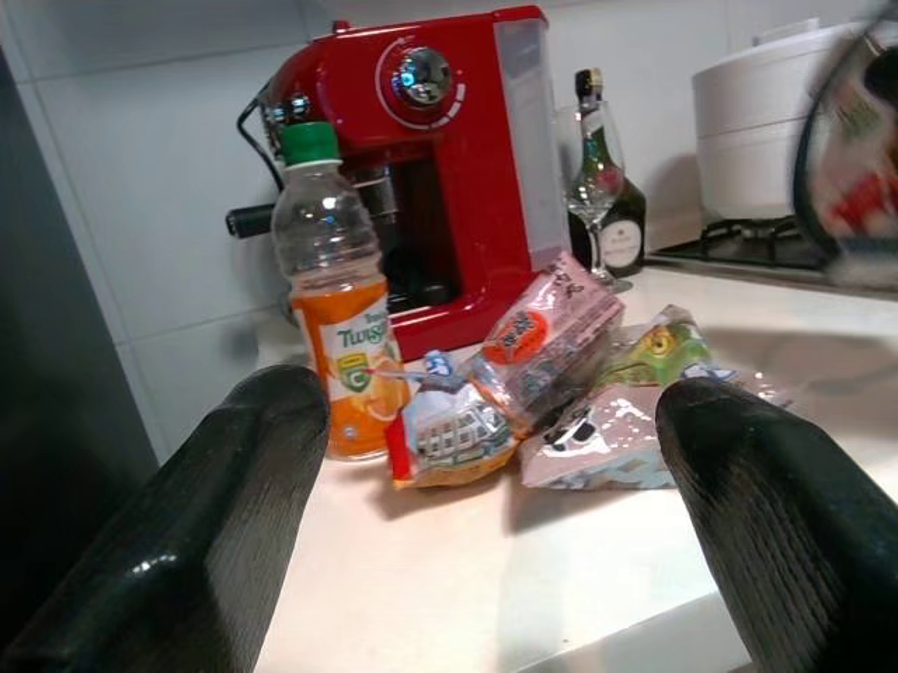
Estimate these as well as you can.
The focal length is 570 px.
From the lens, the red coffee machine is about 487 mm away.
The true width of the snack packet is 48 mm.
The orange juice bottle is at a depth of 308 mm.
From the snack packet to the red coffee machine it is 292 mm.
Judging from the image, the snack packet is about 71 mm long.
